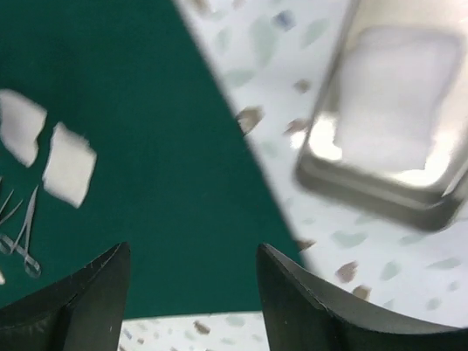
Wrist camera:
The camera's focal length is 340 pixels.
Query: Is the green cloth at x=115, y=69 positioned less than 10 cm from the arm's fingertips?
Result: no
Query: Do you need to move left to be aligned with the metal tray at x=424, y=200?
Result: no
Query: Along the gripper's axis, how far is the metal tray at x=424, y=200 ahead of the jaws in centimetres?
Result: 5.5 cm.
